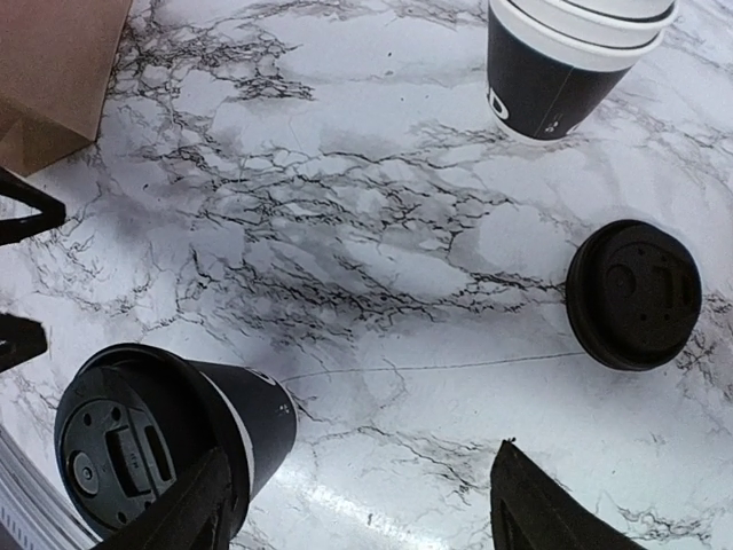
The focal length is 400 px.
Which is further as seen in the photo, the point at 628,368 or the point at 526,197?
the point at 526,197

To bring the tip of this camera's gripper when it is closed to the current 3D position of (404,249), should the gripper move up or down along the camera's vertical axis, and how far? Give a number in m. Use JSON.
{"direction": "up", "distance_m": 0.065}

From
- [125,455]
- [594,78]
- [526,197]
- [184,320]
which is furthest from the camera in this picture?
[184,320]

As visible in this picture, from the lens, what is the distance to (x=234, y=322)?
23.8 cm

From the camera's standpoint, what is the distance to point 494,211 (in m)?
0.226

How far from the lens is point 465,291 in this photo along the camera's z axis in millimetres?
220

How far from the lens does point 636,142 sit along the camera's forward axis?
0.218m

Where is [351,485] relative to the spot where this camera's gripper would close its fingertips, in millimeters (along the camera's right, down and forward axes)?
(-5, 73, 116)

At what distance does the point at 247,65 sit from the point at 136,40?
0.522 ft

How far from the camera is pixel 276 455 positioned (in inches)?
6.75

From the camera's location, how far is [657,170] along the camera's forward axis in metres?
0.212

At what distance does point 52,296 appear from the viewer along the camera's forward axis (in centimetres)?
27.0

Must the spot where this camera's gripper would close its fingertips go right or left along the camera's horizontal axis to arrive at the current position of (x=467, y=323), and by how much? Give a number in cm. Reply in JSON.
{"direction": "right", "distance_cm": 6.1}

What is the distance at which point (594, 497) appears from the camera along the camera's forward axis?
7.23 inches

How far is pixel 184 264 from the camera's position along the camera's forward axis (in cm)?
25.2

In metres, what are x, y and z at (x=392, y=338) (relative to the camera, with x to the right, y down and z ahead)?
(0.020, 0.038, 0.222)

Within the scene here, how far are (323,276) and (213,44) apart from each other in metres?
0.232

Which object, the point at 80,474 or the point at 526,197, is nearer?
the point at 80,474

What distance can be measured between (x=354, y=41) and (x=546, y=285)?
0.220m

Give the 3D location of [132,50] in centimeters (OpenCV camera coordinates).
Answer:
(-22.5, -22.1, 30.9)

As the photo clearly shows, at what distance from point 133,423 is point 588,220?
9.98 inches

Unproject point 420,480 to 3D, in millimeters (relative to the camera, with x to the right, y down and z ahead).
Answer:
(37, 120, 204)

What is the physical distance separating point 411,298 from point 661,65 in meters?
0.282

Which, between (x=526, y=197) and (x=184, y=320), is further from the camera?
(x=184, y=320)

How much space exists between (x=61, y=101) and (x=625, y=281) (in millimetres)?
430

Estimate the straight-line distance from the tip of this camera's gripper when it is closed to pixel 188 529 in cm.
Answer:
4.6

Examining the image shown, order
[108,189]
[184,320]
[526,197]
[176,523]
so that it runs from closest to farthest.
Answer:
[176,523] → [526,197] → [184,320] → [108,189]
